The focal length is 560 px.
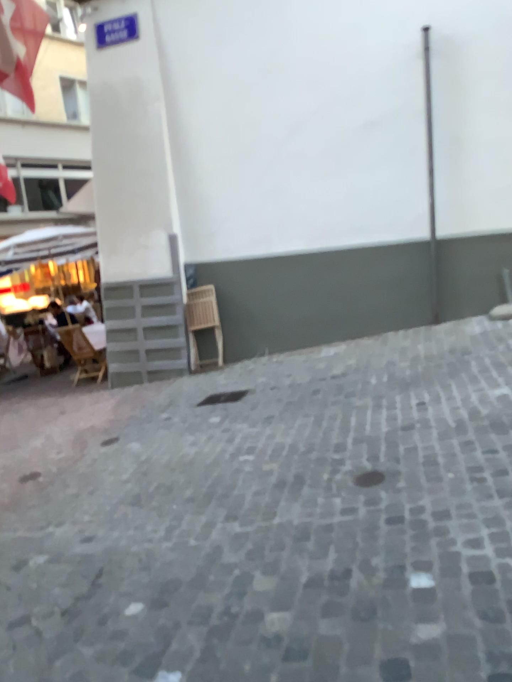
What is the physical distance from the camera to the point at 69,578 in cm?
281

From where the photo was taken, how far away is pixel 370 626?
1.97 metres

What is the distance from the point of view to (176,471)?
12.7 feet

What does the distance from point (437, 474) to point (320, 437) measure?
1104 mm

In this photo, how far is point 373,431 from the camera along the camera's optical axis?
372 cm

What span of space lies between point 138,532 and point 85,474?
135cm

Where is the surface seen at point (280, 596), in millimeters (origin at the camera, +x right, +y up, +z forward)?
(101, -1055, 2256)

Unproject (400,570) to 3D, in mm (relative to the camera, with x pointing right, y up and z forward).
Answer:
(576, -940, 2236)

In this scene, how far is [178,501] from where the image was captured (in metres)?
3.39

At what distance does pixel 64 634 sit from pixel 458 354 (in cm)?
369

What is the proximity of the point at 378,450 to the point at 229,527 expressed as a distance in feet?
3.45

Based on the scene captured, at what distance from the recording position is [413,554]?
7.60 ft

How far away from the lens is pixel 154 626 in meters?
2.24

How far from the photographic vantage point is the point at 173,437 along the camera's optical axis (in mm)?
4699

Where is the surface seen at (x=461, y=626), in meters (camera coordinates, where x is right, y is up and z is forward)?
(0.68, -0.97, 1.87)

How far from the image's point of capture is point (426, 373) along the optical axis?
4.59 m

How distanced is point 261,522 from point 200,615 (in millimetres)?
702
